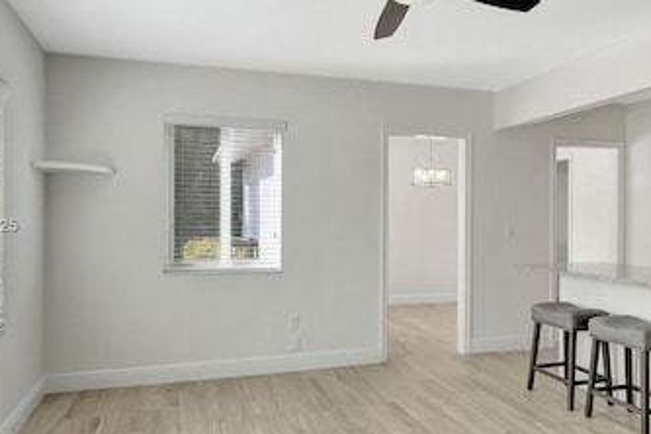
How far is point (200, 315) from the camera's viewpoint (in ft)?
16.2

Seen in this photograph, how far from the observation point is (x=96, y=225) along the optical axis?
4.73 metres

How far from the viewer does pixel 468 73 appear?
4.91 m

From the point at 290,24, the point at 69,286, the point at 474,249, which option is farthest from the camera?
the point at 474,249

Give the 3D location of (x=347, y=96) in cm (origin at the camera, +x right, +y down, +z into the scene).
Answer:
(21, -106, 524)

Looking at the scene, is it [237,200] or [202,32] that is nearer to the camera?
[202,32]

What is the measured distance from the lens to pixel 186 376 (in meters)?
4.87

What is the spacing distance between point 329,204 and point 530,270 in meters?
2.20

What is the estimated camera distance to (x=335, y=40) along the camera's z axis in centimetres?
411

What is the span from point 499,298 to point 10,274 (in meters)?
4.08

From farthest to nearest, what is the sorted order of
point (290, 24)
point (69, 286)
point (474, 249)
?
1. point (474, 249)
2. point (69, 286)
3. point (290, 24)

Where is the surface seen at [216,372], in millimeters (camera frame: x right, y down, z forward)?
(-871, 1276, 4929)

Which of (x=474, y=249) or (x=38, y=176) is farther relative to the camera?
(x=474, y=249)

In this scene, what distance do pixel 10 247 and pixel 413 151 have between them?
6578 millimetres

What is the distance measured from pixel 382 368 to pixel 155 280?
6.67ft

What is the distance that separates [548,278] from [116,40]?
442cm

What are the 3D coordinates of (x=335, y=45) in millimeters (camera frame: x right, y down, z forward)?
(89, -1224, 4248)

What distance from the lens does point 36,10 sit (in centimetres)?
377

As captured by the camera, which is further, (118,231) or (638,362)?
(118,231)

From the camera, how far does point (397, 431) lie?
360cm

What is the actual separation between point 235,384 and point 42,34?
9.43ft

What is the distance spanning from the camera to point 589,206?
633cm

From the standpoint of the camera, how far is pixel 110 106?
4772 millimetres
